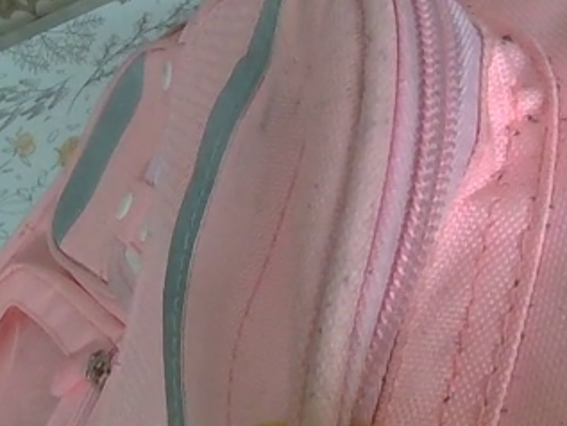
How far off is the surface at (x=437, y=256) from whoever took this picture? Round it. Answer in a sentence.
The camera's distance to the surface at (x=437, y=256) comes out to 10 centimetres.
How much distance lies between the surface at (x=360, y=351) and the surface at (x=403, y=131), point to point? Round it. Answer in a sentence.
Between the surface at (x=360, y=351) and the surface at (x=403, y=131), the distance is 3 centimetres.
How far into the scene is the surface at (x=88, y=34), counting from the camera? Round it. Answer in a sentence.
In this image, the depth of the surface at (x=88, y=34) is roughly 49 centimetres.
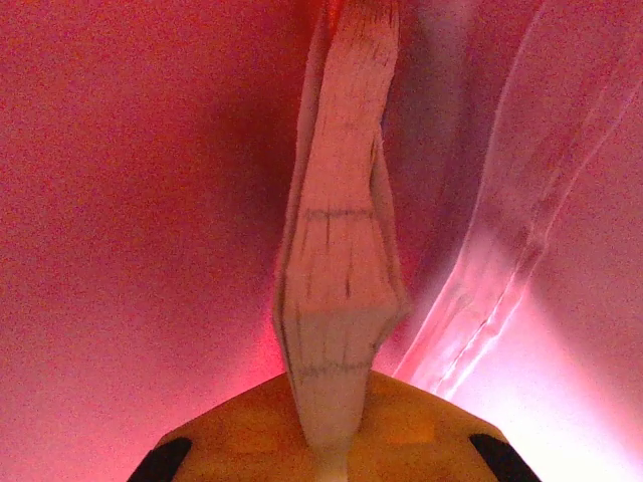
How far off is the surface at (x=287, y=400) from whoever took this picture? Round it. Answer in a sentence.
The camera's distance to the surface at (x=287, y=400) comes out to 8 centimetres.
How much distance lies between the surface at (x=348, y=442) and the surface at (x=300, y=465), point to point? Round it. Answer in a sentence.
Between the surface at (x=348, y=442) and the surface at (x=300, y=465), the distance is 1 centimetre.
How far into the scene is the surface at (x=354, y=415), counting from the camera? Round it. Answer in a sentence.
In this image, the depth of the surface at (x=354, y=415) is roughly 7 centimetres.
